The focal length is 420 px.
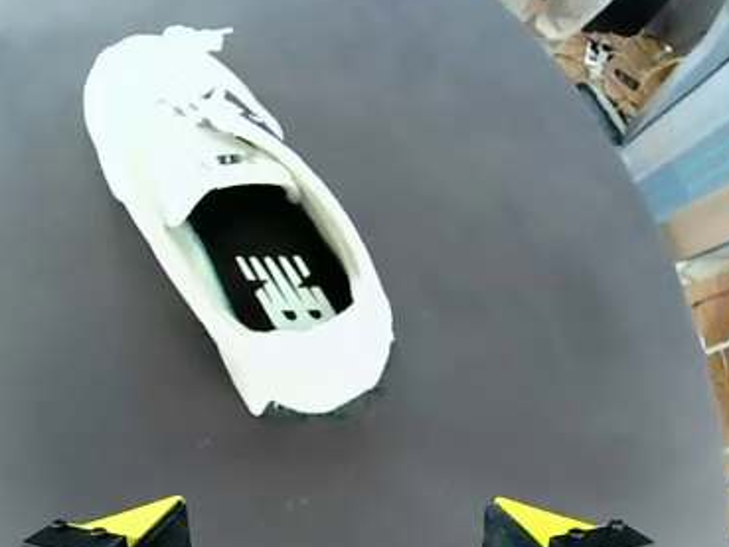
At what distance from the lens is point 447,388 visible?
0.800ft

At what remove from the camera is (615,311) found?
27.9cm

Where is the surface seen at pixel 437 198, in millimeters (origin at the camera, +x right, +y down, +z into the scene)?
(50, -52, 280)

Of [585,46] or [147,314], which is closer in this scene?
[147,314]

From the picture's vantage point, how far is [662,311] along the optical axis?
11.33 inches

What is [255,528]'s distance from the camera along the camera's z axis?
0.668 ft

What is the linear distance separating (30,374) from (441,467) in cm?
27.7

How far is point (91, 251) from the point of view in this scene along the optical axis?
237 mm

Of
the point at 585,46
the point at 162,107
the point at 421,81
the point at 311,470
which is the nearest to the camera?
the point at 162,107

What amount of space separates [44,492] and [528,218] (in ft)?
1.272

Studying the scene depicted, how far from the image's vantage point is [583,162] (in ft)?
1.030

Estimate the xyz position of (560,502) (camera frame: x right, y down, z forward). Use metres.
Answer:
(0.138, 0.149, 0.232)

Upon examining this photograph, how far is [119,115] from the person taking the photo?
0.584ft

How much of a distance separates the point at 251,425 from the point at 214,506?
0.055m

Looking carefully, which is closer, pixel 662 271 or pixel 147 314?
pixel 147 314

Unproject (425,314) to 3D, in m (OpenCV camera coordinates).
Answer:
(0.038, 0.025, 0.255)

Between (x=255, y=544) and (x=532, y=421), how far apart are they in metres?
0.191

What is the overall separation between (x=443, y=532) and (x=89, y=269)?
0.284 meters

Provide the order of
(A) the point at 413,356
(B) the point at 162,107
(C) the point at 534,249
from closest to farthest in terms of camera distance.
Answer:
(B) the point at 162,107 → (A) the point at 413,356 → (C) the point at 534,249

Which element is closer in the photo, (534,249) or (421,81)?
(534,249)

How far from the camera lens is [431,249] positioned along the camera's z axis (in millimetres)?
268

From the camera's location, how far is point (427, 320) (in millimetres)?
254

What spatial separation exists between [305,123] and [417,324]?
160mm
